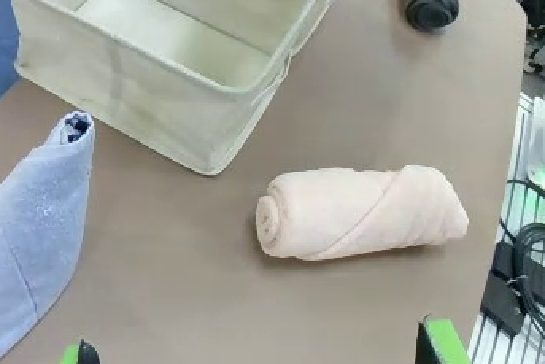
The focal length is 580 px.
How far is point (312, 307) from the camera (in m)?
0.570
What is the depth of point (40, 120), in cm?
61.7
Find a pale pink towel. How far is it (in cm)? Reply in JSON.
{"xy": [318, 213], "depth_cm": 54.1}
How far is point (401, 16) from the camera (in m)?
0.851
